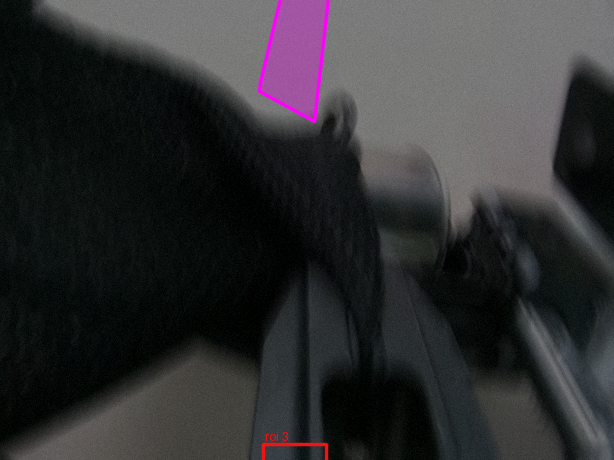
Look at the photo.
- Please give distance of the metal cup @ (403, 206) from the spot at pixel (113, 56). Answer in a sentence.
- The spot at pixel (113, 56) lies at a distance from the metal cup @ (403, 206) of about 9.3 cm.
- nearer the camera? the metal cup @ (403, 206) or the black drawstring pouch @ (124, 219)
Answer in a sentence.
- Of the metal cup @ (403, 206) and the black drawstring pouch @ (124, 219), nearest the camera position is the black drawstring pouch.
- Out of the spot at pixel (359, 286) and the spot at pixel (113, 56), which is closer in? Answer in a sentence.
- Between the spot at pixel (359, 286) and the spot at pixel (113, 56), the one that comes first in depth is the spot at pixel (359, 286).
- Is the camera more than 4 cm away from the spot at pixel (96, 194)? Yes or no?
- Yes
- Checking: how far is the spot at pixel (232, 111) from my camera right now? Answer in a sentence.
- The camera sees the spot at pixel (232, 111) at a depth of 9.6 cm.
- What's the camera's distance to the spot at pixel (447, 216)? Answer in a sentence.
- In camera coordinates, the spot at pixel (447, 216) has a depth of 11.0 cm.
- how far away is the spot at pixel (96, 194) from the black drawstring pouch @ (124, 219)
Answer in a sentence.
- distance from the black drawstring pouch @ (124, 219) to the spot at pixel (96, 194) is roughly 0.9 cm
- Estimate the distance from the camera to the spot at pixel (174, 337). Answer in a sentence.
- The spot at pixel (174, 337) appears at a camera distance of 7.1 cm.
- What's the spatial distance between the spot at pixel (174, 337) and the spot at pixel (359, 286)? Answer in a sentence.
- In the real scene, the spot at pixel (174, 337) and the spot at pixel (359, 286) are separated by 3.6 cm, point to point.
